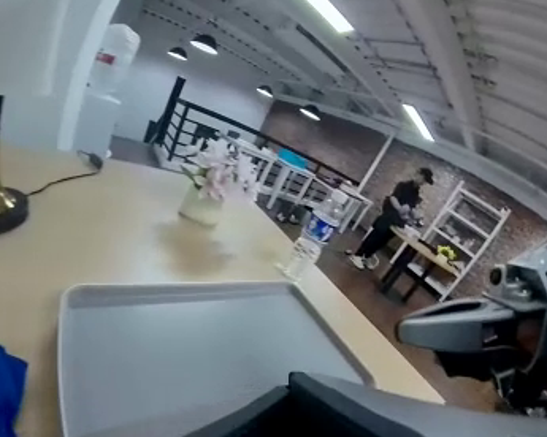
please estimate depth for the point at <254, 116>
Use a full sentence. From the lens, the point at <254, 116> is about 6469 mm away.
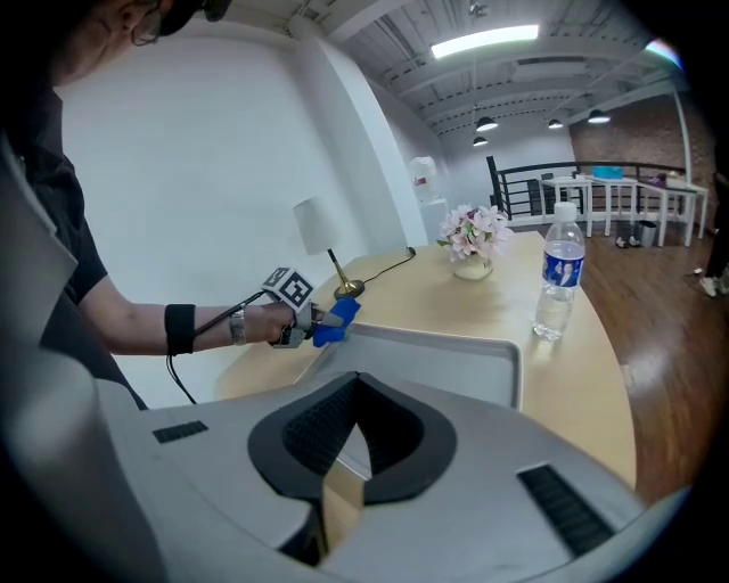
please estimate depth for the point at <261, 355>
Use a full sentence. From the lens, the point at <261, 355> is about 542 mm away.
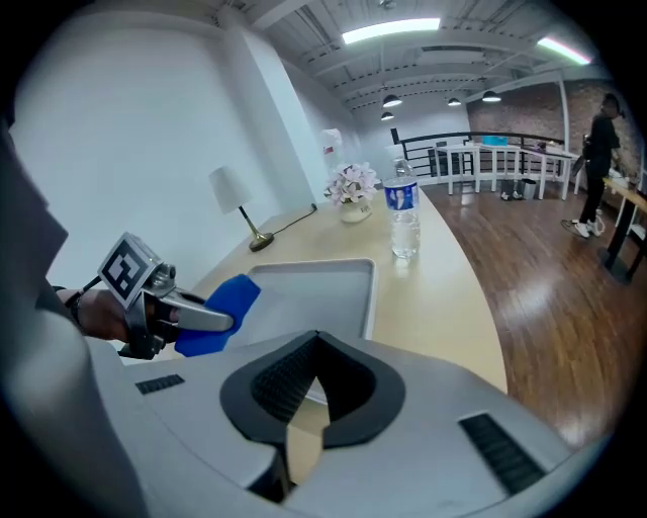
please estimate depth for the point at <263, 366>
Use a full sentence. From the lens, the point at <263, 366> is about 61 mm away.
